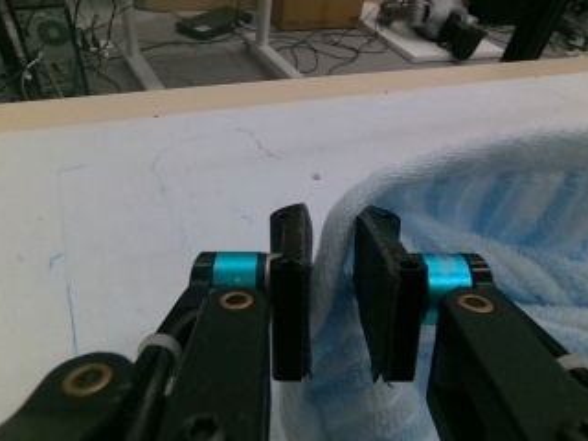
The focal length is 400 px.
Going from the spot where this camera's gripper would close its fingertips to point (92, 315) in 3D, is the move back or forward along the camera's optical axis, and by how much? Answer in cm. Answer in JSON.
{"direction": "forward", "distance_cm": 5.3}

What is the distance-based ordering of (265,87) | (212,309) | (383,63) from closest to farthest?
(212,309)
(265,87)
(383,63)

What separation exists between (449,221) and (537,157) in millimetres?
41

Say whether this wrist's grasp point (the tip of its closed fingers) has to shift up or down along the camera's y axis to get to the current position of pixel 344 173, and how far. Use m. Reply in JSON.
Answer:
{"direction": "up", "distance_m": 0.038}

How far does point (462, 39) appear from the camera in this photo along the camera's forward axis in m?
2.101

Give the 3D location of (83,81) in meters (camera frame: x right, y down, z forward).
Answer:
(-0.717, -0.473, 1.349)

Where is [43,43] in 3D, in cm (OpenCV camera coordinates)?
(-78.2, -55.3, 123.1)

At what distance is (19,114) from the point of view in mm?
266

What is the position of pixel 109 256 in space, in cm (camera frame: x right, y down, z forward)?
(-8.8, 1.7, 18.9)

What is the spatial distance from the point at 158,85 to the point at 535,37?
128.3 centimetres

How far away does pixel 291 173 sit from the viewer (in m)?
0.253

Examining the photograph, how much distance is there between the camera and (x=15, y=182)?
0.709ft

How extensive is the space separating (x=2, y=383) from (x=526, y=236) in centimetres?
21.7

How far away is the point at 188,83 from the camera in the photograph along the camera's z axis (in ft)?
5.339

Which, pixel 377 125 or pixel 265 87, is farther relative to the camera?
pixel 265 87

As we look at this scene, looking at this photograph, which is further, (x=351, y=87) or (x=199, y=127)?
(x=351, y=87)

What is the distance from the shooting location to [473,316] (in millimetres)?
64

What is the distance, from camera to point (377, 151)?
0.285 meters

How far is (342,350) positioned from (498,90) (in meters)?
0.380

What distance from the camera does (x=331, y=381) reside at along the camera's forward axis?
10.9cm

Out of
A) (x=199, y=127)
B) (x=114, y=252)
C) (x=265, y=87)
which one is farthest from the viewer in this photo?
(x=265, y=87)

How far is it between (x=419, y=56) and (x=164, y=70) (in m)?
1.285

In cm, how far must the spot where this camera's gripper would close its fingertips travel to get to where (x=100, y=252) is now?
12.8

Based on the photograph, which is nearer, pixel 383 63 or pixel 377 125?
pixel 377 125

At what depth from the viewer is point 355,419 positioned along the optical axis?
0.107 metres

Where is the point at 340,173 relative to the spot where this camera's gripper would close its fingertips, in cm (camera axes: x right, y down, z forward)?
(2.1, -3.8, 14.7)

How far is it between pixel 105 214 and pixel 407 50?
2213 millimetres
